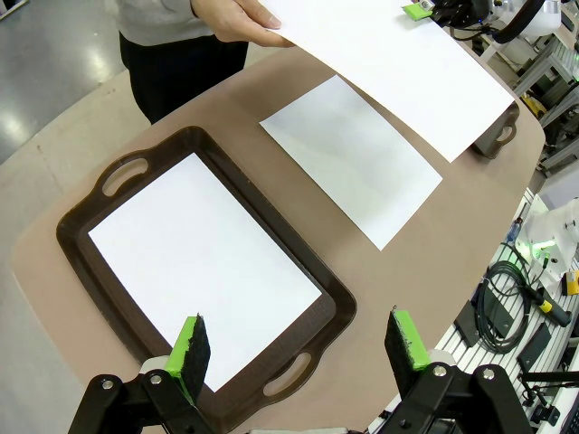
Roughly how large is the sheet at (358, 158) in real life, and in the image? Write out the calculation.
True span ≈ 29.4 cm
Edges: (300, 97), (412, 215)
Span in the image = √((412 − 300)² + (215 − 97)²) = 163 px
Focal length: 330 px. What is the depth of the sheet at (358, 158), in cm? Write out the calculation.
Distance = focal length × true span ÷ span in the image = 330 × 29.4 ÷ 163 = 59.5 cm
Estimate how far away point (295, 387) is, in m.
0.398
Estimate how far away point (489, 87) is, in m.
0.339
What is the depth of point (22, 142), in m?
1.287
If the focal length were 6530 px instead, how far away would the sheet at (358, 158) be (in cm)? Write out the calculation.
Distance = focal length × true span ÷ span in the image = 6530 × 29.4 ÷ 163 = 1177.8 cm
